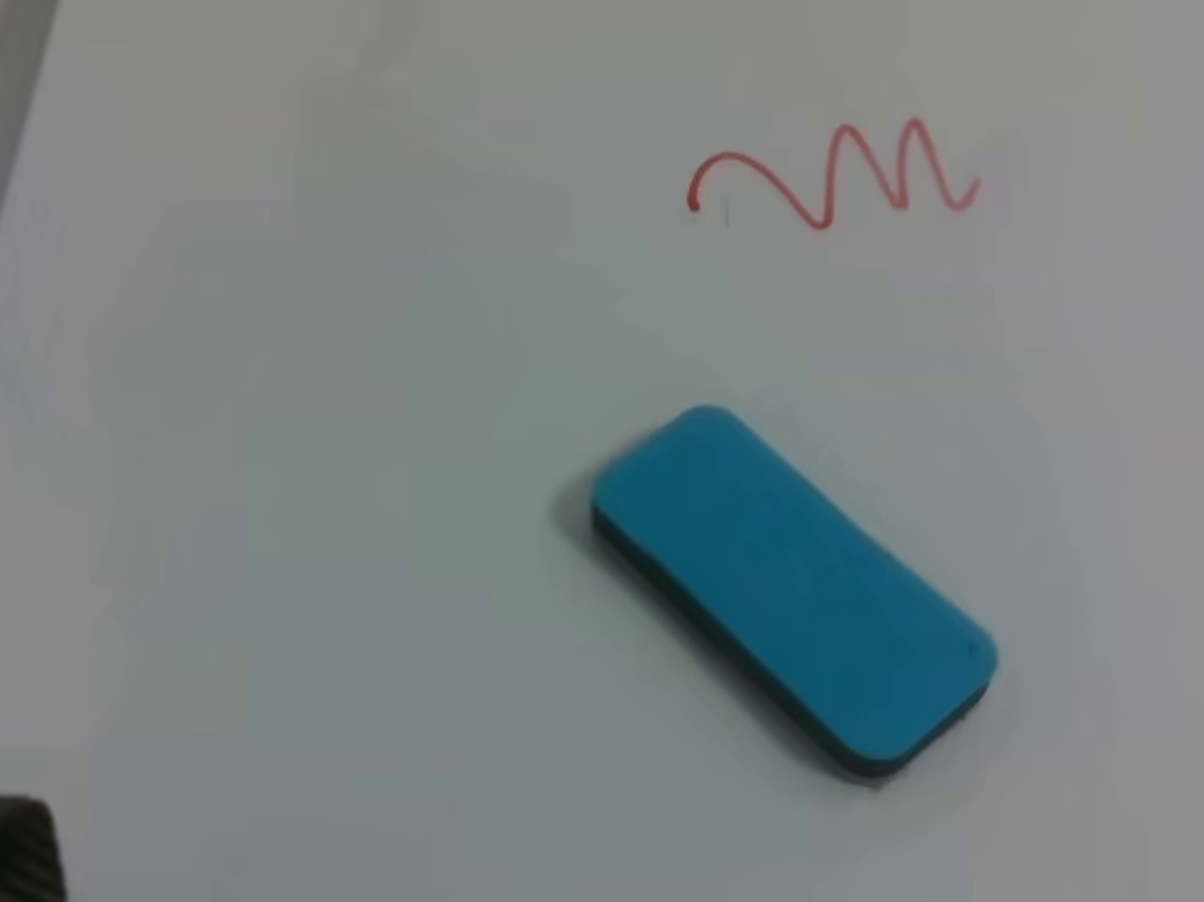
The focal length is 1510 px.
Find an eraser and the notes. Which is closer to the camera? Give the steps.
Eraser: at (793, 588), depth ~ 38.1 cm
Notes: at (835, 181), depth ~ 47.4 cm
Depths: 38.1 < 47.4
Closer to the camera: eraser
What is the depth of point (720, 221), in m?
0.467
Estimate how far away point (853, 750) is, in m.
0.358
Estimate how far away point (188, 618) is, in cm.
38.3
